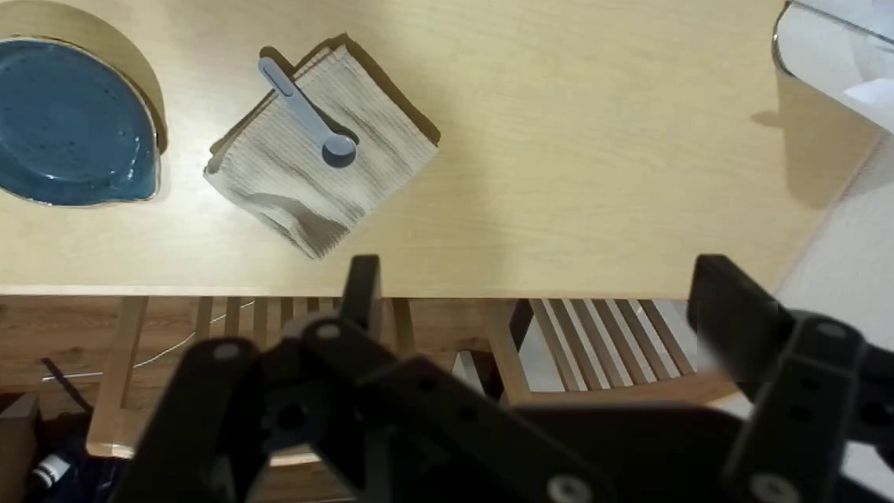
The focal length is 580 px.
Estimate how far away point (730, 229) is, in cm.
90.3
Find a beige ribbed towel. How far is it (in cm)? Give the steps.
Position in the image: (311, 199)
Edge pixels: (263, 99), (367, 214)
Size in pixels = √((367 − 263)² + (214 − 99)²) = 155 px
Real size ≈ 18.5 cm
Distance from the camera = focal length × real size / size in pixels = 580 × 18.5 / 155 = 69.2 cm
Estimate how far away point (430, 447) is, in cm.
8.2
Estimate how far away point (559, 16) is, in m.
0.64
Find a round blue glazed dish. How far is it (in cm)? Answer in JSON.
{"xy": [46, 115], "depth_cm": 57.8}
